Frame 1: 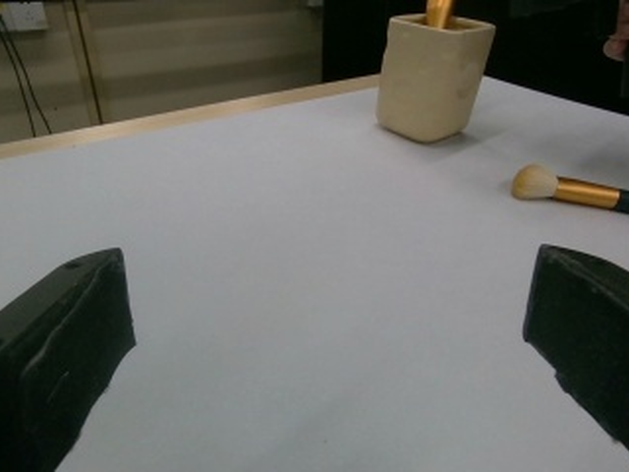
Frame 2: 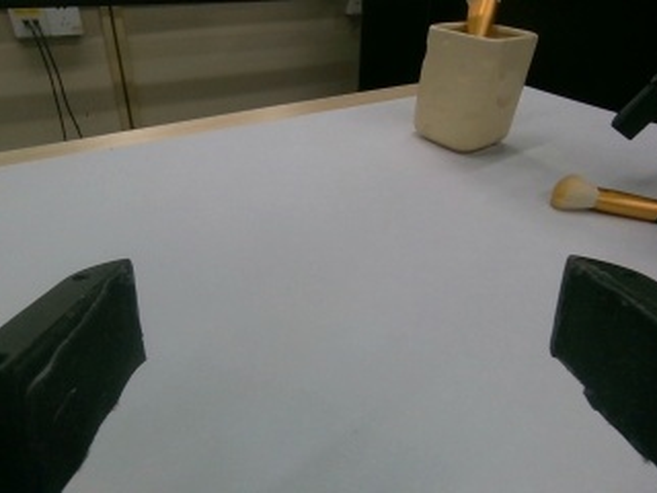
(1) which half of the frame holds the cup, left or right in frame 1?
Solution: right
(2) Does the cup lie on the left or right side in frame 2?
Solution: right
